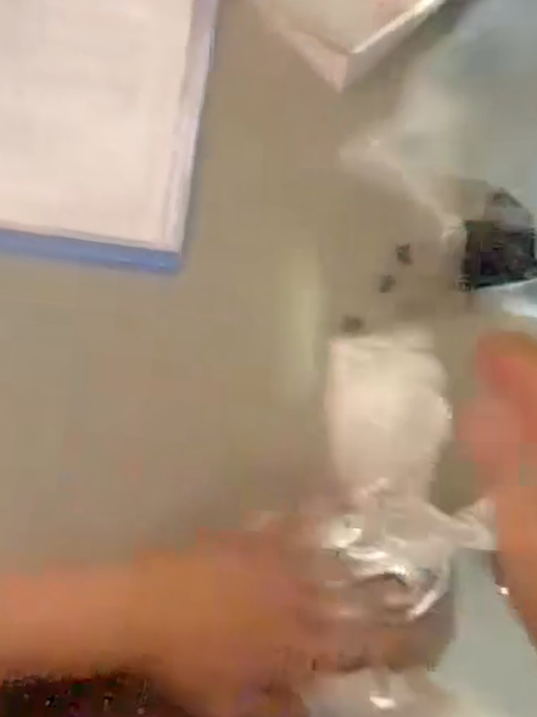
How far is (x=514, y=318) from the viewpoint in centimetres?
50.1

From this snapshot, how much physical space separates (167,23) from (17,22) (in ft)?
0.35

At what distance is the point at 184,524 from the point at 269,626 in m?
0.09

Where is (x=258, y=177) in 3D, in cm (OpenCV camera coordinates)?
(-0.7, -12.5, 52.1)

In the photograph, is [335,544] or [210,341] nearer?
[335,544]

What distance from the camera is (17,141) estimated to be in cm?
51.4

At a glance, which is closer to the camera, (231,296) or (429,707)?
(429,707)

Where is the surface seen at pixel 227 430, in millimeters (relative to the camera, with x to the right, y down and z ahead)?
(-29, 49, 523)

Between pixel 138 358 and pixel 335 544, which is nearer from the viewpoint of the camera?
pixel 335 544

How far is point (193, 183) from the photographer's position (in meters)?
0.51

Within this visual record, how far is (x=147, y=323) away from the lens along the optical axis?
0.53 metres

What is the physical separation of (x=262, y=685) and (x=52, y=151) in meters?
0.37

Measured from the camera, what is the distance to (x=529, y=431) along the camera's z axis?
19.68 inches

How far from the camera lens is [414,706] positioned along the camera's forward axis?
45.2cm

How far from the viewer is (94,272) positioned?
51.8 centimetres

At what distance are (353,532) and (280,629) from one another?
7.4cm

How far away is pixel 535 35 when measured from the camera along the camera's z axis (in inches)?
19.33

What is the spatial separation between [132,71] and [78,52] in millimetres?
41

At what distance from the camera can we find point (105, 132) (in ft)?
1.67

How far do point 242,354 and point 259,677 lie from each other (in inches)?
8.06

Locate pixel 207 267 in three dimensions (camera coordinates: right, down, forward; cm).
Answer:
(-4.3, -6.4, 52.8)
